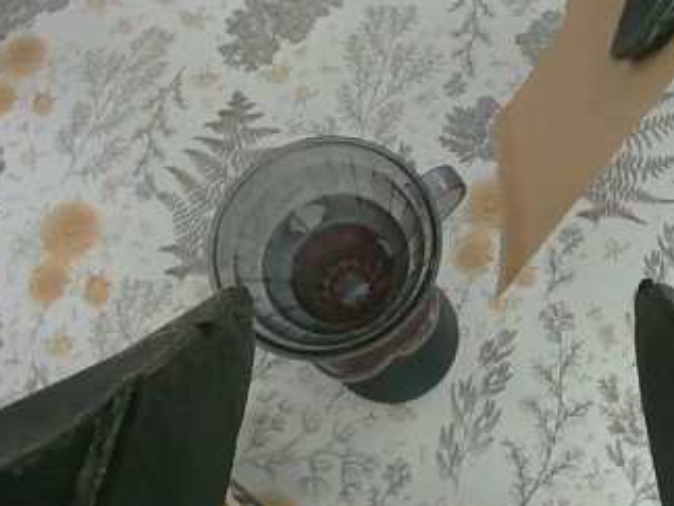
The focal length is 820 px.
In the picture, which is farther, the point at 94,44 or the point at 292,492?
the point at 94,44

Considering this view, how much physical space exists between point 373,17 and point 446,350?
0.288m

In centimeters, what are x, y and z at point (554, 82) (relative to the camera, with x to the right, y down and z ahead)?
(4.9, -3.9, 17.8)

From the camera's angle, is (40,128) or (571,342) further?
(40,128)

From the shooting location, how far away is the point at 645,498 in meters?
0.496

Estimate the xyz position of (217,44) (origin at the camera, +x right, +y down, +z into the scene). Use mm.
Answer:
(-96, -170, 674)

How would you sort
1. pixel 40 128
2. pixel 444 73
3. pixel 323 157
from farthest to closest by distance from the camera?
pixel 40 128
pixel 444 73
pixel 323 157

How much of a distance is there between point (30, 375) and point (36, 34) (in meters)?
0.291

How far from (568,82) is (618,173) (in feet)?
1.401

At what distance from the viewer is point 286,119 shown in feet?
2.093

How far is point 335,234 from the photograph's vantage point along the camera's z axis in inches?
16.74

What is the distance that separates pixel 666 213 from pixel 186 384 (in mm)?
507

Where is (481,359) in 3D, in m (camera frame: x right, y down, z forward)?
(0.098, 0.071, 0.546)

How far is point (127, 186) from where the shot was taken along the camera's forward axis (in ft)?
2.111

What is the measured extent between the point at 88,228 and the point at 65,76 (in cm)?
14.1

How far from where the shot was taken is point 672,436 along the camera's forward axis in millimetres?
120

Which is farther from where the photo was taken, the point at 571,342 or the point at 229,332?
the point at 571,342

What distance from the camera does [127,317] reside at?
0.606m

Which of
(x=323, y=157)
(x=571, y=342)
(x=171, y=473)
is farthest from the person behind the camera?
(x=571, y=342)

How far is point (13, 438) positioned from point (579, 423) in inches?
18.90

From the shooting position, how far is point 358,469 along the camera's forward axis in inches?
21.18

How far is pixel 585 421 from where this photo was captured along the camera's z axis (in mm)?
519

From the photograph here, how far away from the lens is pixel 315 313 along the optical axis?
16.23 inches
